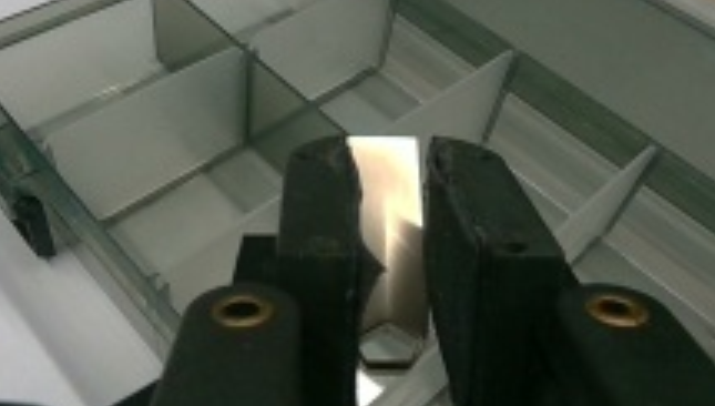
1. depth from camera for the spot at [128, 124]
18.5 cm
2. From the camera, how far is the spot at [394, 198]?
9.7 cm
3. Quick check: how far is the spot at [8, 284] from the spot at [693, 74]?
25.0 cm
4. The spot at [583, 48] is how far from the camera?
28.5 cm
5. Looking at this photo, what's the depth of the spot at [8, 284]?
18.9 cm
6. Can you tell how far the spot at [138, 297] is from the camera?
15.3 cm
